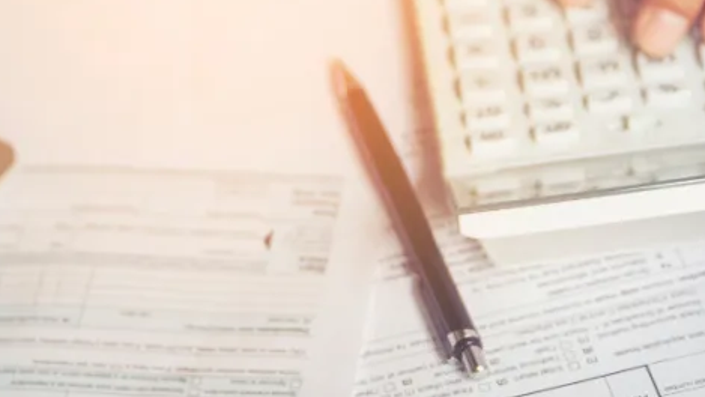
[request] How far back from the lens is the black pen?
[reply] It's about 549 mm away.
